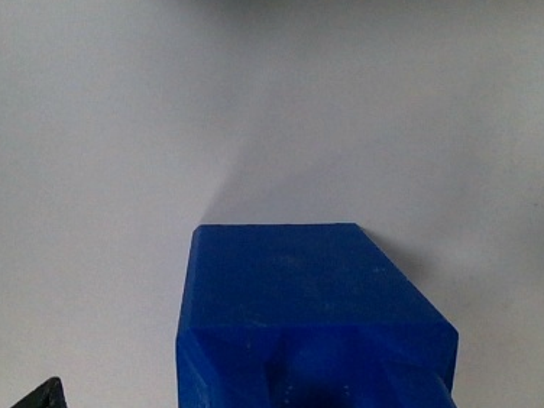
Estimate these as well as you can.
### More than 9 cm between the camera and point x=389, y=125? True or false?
True.

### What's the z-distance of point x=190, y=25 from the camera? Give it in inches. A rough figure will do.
Maybe 6 in.

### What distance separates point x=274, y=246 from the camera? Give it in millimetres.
Point x=274, y=246 sits about 135 mm away.

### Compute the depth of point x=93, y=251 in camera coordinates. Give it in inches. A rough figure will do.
I'd estimate 6 in.

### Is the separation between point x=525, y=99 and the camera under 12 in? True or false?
True.

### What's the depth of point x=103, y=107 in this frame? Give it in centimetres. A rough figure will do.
I'd estimate 14 cm.

